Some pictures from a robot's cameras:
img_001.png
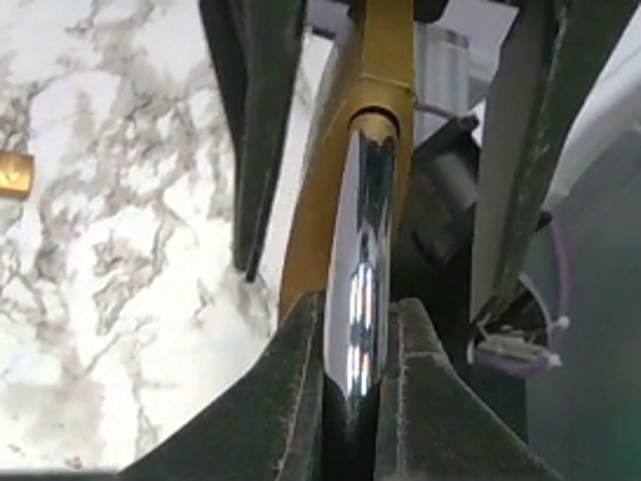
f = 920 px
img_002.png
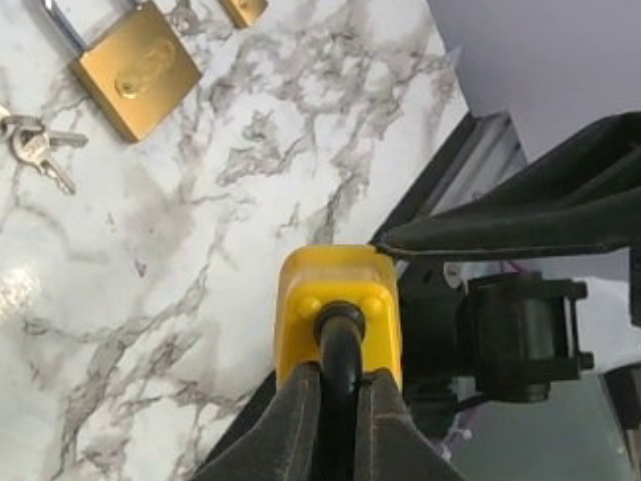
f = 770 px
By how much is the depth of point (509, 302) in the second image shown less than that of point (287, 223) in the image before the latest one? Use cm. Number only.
14.3
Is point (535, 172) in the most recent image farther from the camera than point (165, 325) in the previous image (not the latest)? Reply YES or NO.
NO
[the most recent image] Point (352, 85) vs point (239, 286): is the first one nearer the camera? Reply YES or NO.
NO
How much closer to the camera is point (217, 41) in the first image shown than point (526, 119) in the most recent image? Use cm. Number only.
56.0
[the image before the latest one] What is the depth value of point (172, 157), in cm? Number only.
64.6
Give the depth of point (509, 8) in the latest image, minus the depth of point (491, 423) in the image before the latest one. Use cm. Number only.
63.0
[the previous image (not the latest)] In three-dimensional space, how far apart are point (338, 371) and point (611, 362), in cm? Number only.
59.6
